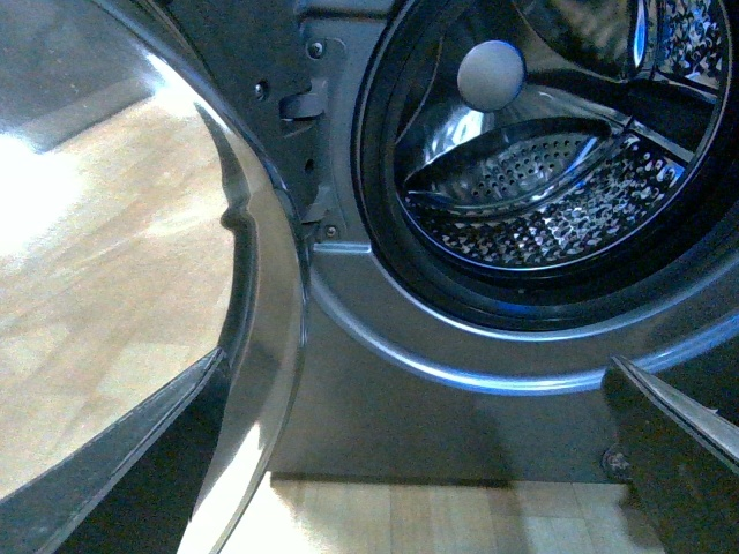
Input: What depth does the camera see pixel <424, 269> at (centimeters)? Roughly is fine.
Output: 46 cm
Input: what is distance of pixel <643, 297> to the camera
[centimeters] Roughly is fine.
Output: 48 cm
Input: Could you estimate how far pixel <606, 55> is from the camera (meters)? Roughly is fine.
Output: 0.74 m
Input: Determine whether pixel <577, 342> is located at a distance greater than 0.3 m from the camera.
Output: Yes
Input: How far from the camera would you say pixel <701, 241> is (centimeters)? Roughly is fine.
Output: 44 cm
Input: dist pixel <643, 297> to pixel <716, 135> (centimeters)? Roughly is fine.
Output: 16 cm
